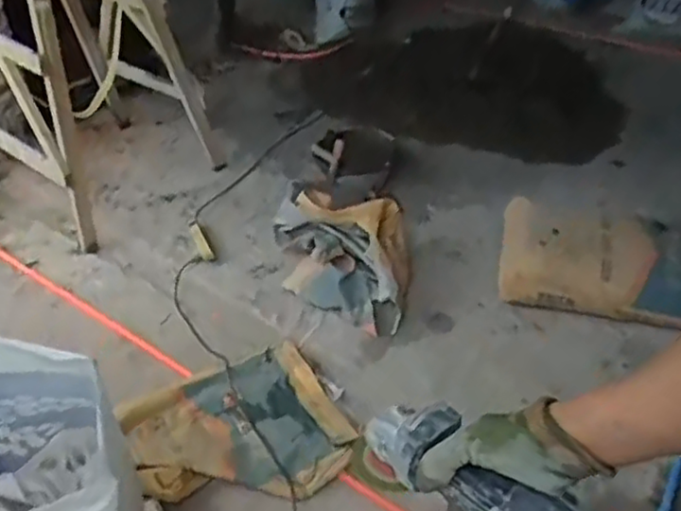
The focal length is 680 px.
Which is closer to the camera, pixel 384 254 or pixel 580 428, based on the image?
pixel 580 428

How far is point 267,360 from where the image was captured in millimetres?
1785

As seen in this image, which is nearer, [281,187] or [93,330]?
[93,330]

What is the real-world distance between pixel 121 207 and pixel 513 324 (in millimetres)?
1346

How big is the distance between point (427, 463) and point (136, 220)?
6.353ft

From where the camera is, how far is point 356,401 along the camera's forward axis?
69.89 inches

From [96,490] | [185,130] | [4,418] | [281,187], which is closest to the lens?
[96,490]

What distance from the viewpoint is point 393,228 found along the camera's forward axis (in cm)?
194.4

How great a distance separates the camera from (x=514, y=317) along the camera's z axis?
195.1cm

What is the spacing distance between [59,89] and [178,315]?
695 mm

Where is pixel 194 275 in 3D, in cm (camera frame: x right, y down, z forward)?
(-44.1, 6.1, 206.2)

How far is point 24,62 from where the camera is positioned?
71.62 inches

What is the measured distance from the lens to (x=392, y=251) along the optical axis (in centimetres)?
194.2

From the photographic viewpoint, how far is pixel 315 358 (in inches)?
71.78

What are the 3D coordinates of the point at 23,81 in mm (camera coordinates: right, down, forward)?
(-873, -477, 1881)

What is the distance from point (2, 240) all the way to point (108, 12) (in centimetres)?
83.1

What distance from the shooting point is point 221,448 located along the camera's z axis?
156.7 centimetres

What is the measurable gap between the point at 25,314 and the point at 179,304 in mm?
483

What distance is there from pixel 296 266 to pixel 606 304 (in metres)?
0.921

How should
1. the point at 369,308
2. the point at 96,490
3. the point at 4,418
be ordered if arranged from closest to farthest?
1. the point at 96,490
2. the point at 4,418
3. the point at 369,308

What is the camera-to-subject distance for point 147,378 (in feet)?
6.268

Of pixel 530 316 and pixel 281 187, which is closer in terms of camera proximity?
pixel 530 316

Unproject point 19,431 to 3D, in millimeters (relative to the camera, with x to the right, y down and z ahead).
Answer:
(-576, 316, 1227)
